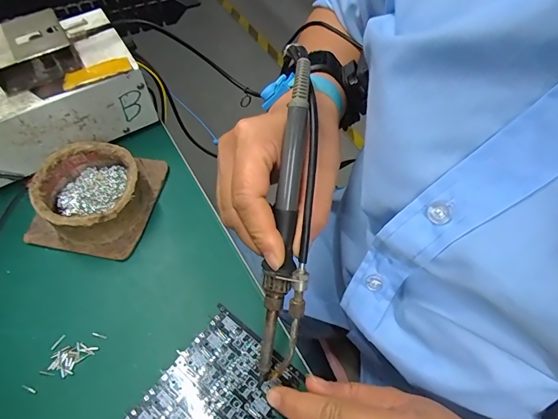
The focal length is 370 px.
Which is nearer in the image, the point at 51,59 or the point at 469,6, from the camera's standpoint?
the point at 469,6

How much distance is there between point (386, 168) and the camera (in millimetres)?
224

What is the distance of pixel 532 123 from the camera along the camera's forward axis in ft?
0.574

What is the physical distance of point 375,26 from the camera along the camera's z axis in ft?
0.834

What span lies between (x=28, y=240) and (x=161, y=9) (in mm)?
318

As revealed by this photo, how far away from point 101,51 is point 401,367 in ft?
1.191

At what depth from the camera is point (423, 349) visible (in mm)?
266

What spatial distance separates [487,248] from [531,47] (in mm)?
92

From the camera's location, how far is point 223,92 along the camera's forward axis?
0.599 m

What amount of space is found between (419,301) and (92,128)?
0.310 meters

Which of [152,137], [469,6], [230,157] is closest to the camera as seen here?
[469,6]

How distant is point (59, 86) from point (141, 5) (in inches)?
7.81

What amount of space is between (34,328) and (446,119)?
1.010ft

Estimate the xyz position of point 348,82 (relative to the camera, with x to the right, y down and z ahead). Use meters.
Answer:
(0.057, -0.104, 0.311)

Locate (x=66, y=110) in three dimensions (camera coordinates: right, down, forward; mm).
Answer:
(-183, -84, 313)

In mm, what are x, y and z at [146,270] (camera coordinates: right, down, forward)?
(-106, 49, 296)

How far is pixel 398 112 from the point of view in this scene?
0.211 metres

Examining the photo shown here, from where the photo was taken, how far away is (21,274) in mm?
294

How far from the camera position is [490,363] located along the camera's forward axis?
0.758 feet

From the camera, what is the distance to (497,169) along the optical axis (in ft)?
0.601

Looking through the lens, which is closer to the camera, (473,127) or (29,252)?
(473,127)

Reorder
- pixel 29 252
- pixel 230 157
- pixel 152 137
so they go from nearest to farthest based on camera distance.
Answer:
1. pixel 230 157
2. pixel 29 252
3. pixel 152 137

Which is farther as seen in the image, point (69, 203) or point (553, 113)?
point (69, 203)
